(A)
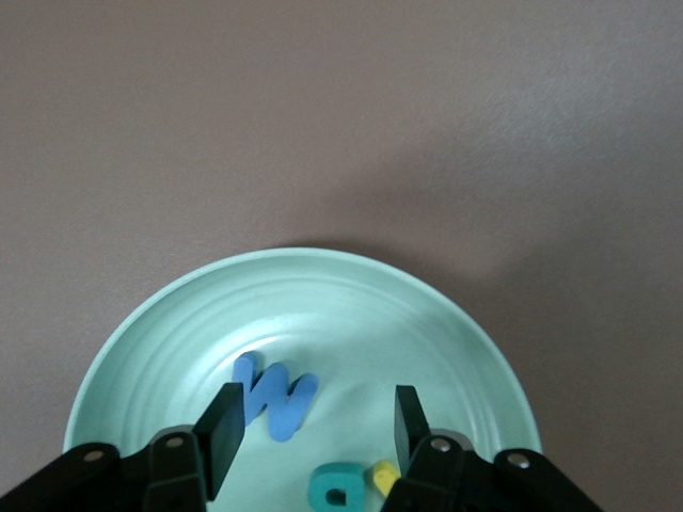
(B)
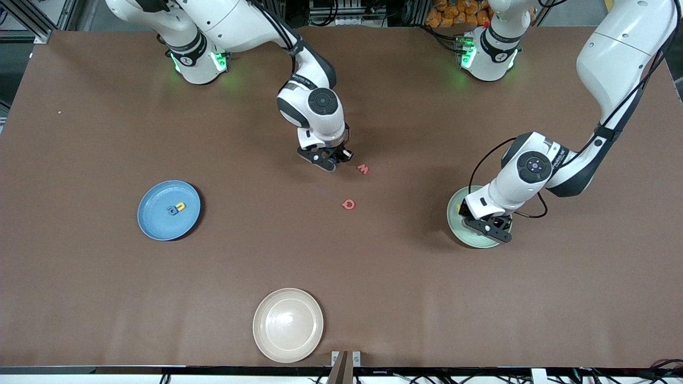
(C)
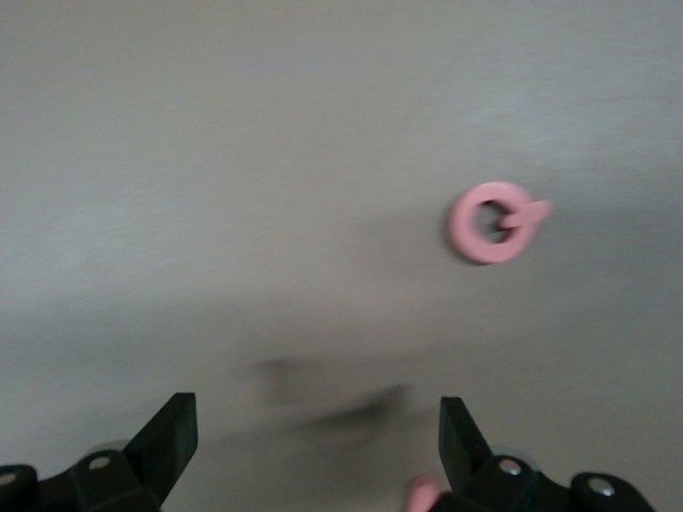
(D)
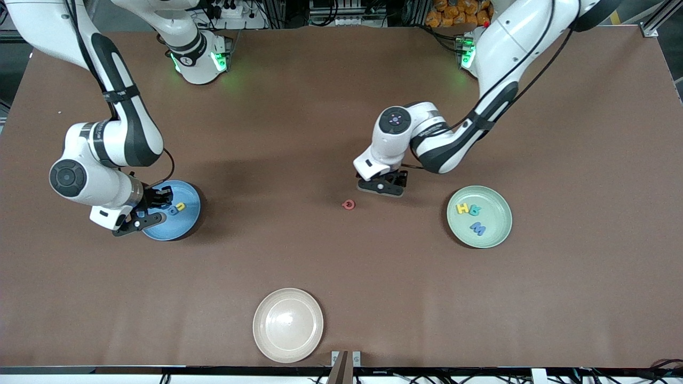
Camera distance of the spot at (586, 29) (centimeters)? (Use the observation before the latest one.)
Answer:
16.8 cm
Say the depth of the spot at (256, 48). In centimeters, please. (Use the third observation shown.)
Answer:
16.9 cm
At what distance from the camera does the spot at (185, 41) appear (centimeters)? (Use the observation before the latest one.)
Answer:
16.9 cm
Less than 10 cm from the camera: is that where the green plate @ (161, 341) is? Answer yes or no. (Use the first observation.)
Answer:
no
